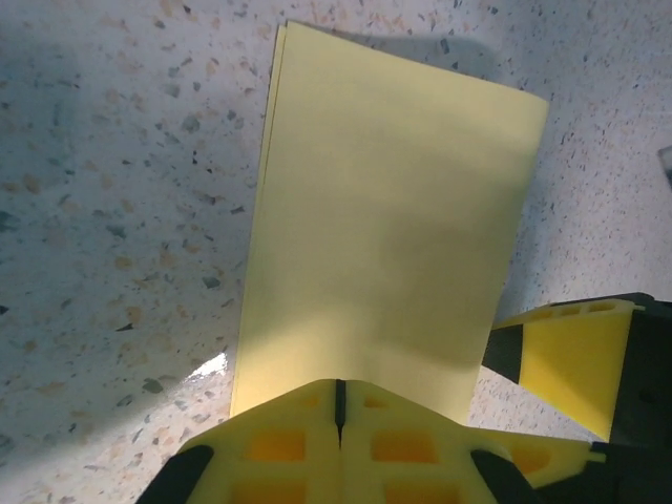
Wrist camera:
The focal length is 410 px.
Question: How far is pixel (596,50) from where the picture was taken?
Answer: 19.0 centimetres from the camera.

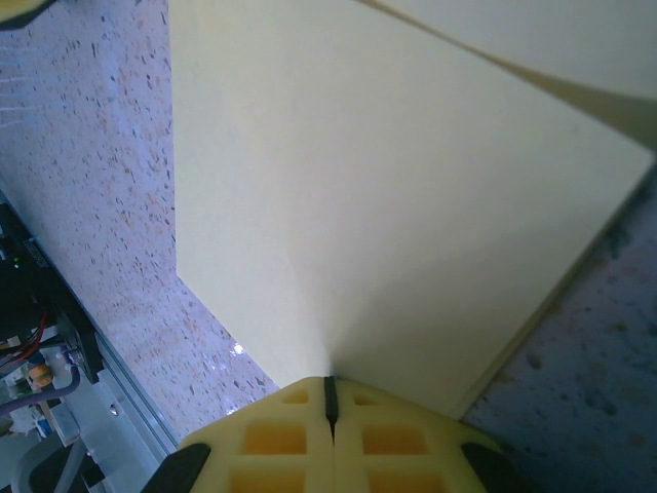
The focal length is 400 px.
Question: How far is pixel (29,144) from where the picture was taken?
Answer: 23.0 centimetres from the camera.

